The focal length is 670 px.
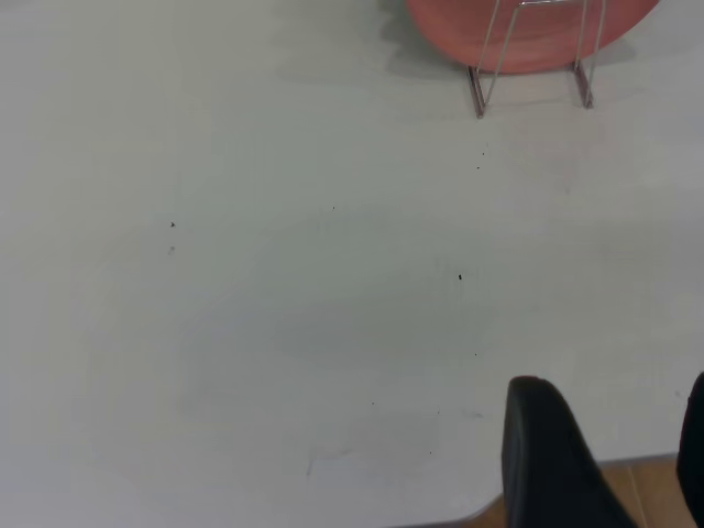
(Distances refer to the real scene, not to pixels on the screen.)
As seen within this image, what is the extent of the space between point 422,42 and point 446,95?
0.196 ft

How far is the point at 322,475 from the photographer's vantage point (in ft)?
1.385

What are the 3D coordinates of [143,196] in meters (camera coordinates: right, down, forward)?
(-0.166, -0.058, 0.521)

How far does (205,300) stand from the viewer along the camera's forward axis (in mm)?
480

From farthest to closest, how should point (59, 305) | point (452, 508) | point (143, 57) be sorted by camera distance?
point (143, 57) → point (59, 305) → point (452, 508)

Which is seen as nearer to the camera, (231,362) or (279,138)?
(231,362)

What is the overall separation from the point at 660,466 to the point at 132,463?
328 millimetres

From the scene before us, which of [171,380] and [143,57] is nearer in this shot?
[171,380]

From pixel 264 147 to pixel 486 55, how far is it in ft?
0.625

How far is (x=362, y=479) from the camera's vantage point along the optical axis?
420 millimetres

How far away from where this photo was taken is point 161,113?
55.6 centimetres

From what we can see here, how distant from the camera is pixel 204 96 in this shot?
56.2 cm

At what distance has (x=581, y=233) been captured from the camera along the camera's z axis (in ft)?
1.596

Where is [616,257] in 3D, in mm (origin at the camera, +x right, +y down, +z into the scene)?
(180, -10, 476)

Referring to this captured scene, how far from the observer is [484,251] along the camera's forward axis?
484 mm

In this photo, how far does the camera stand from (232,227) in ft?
1.657

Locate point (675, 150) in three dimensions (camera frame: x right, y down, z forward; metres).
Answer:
(0.238, -0.092, 0.512)

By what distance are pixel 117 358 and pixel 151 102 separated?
0.222 meters

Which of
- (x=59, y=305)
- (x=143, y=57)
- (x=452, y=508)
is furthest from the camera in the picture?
(x=143, y=57)

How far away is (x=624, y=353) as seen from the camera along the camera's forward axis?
446 millimetres

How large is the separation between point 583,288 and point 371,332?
0.150m

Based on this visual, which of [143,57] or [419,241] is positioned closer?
[419,241]

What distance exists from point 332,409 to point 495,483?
11.1 centimetres
